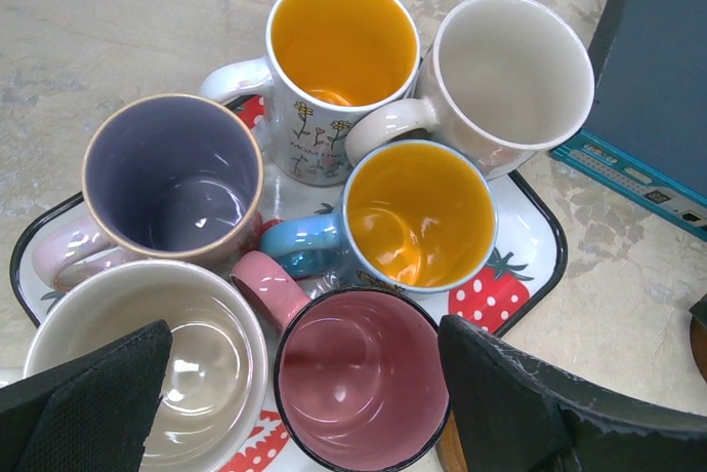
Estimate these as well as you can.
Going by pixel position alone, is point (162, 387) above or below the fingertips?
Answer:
below
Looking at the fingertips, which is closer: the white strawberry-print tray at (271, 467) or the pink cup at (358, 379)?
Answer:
the pink cup
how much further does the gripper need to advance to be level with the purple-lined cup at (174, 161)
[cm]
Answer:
14.9 centimeters
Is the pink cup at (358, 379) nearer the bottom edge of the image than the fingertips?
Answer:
yes
